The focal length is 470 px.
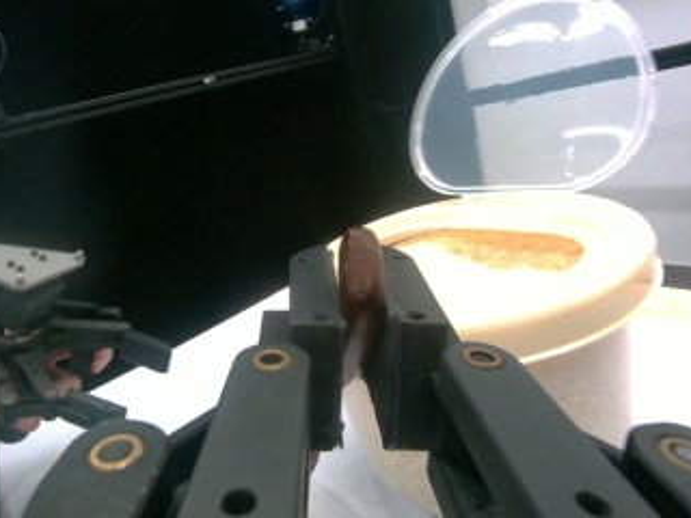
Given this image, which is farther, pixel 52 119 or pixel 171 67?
pixel 171 67

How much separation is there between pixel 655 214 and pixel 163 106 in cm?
162.0

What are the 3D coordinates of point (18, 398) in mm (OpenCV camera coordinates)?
(-202, 86, 272)

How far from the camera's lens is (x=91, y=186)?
3.489ft

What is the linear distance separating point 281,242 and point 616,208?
1.24 meters

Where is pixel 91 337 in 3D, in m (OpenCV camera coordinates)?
(-0.197, 0.061, 0.348)

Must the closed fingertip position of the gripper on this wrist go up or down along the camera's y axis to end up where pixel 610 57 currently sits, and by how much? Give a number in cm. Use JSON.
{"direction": "up", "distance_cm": 11.9}

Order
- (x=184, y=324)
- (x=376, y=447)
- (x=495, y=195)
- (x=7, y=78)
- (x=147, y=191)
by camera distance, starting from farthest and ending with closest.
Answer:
(x=184, y=324) → (x=147, y=191) → (x=7, y=78) → (x=495, y=195) → (x=376, y=447)

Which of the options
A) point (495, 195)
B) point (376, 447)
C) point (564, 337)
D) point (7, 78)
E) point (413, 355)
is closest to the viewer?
point (413, 355)

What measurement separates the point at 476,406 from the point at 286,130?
1424 millimetres

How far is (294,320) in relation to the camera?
79 mm

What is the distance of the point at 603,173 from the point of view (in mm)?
276

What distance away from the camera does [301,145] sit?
1.46 metres

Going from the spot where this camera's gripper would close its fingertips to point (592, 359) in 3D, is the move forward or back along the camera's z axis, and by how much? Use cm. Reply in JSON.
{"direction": "forward", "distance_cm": 10.8}

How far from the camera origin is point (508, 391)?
0.215 ft

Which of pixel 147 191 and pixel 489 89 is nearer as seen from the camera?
pixel 489 89

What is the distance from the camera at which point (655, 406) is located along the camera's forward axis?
1.094 feet

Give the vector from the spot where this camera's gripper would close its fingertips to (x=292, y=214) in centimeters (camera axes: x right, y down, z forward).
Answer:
(-16.8, -14.6, 136.0)

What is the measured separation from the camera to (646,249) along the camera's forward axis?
0.759 ft

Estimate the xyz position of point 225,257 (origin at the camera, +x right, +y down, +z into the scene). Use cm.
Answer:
(-34.8, -0.3, 133.4)

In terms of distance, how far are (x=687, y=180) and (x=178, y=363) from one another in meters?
1.69

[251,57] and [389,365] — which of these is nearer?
[389,365]

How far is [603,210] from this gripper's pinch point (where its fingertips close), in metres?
0.22

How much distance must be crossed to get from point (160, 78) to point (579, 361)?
1.20 m

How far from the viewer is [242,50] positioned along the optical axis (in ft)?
4.28

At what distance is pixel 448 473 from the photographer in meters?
0.07

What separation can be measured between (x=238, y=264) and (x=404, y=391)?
4.352 feet
